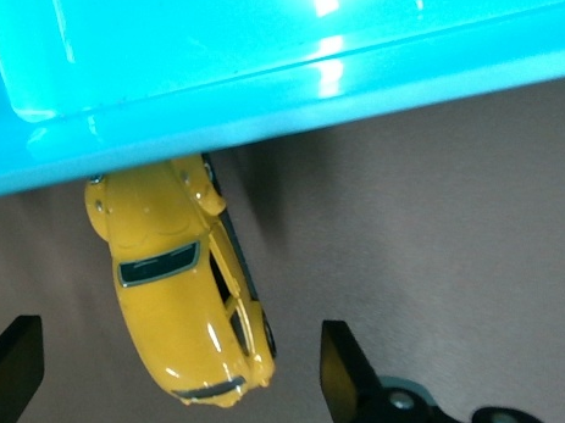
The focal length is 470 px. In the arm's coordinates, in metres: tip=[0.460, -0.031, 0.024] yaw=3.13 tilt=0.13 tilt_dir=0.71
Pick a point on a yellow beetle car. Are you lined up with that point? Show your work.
Yellow beetle car: pixel (193, 313)
Spot straight below the gripper: (182, 345)
Gap right in the picture ≈ 0.004 m
Gap up in the picture ≈ 0.014 m
Picture right, in the arm's axes = (cos(yaw), sin(yaw)) = (cos(3.13), sin(3.13)) = (-1.000, 0.012)
Picture up, in the arm's axes = (-sin(yaw), cos(yaw)) = (-0.012, -1.000)
Move = gap right · picture right + gap up · picture up = 0.004 · (-1.000, 0.012) + 0.014 · (-0.012, -1.000) = (-0.004, -0.014) m
New position = tip + move = (0.460, -0.031) + (-0.004, -0.014) = (0.456, -0.045) m
Length of the move = √((-0.004)² + (-0.014)²) = 0.015 m
Lined up (within 0.02 m)? 0.015 < 0.02, so yes
